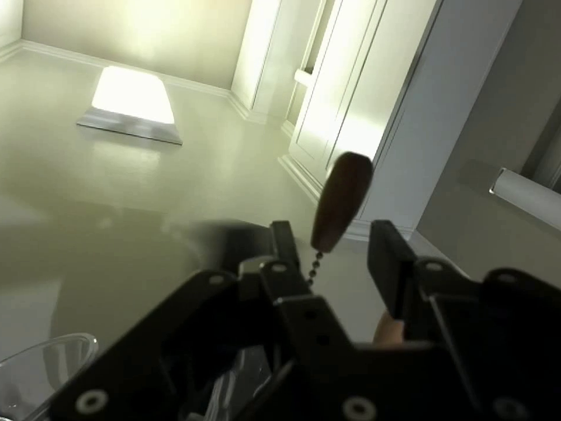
(1) How far from the camera would you say the spot at [377, 26] is? Answer in a sentence.
Solution: The spot at [377, 26] lies at roughly 2.09 metres from the camera.
(2) What's farther from the viewpoint: the spot at [274, 183] or the spot at [284, 105]? Answer in a sentence.
Solution: Measured from the camera, the farther of the spot at [274, 183] and the spot at [284, 105] is the spot at [284, 105].
(3) How far off is the spot at [194, 168] from whoever took this picture? Answer in a sentence.
Solution: The photo places the spot at [194, 168] at a depth of 2.33 metres.
(4) Guess how far the spot at [110, 45] is from the lens. Tell me briefly.
Solution: The spot at [110, 45] sits 3.98 metres from the camera.
(5) The spot at [194, 168] from the spot at [274, 183], distance? Answer in a sentence.
Solution: The distance of the spot at [194, 168] from the spot at [274, 183] is about 0.47 metres.
